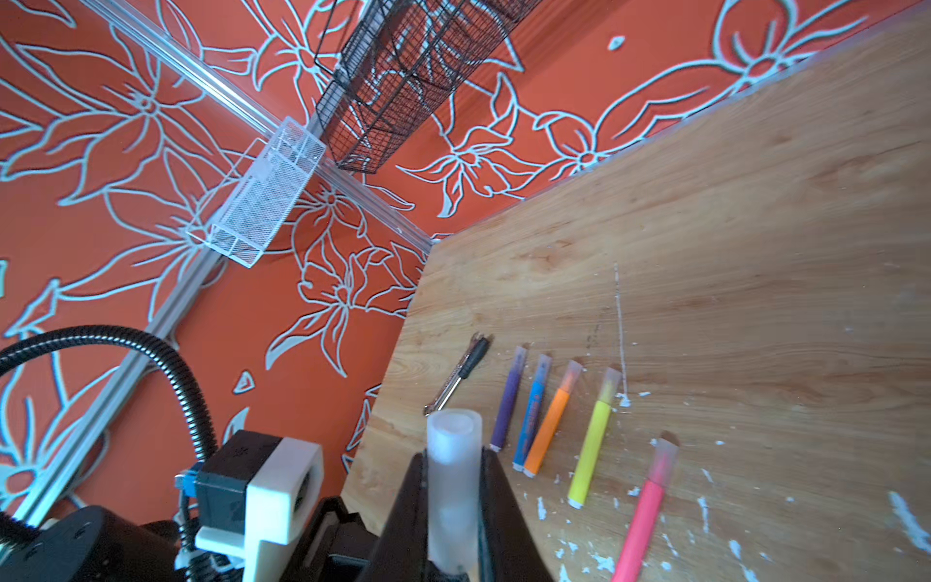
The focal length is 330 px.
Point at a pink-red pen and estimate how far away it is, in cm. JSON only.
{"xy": [664, 459], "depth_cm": 28.4}
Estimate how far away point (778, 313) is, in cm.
27.8
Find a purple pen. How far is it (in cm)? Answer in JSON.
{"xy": [505, 409], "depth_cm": 43.8}
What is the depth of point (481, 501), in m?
0.078
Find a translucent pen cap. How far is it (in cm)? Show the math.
Location: (612, 377)
Edge pixels: (605, 402), (615, 369)
Apparent size = sqrt((615 - 605)^2 + (402 - 369)^2) = 34 px
Actual size ≈ 3.5 cm
Distance from the camera = focal length * actual size / apparent size = 330 * 3.5 / 34 = 34.0 cm
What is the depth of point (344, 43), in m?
0.538
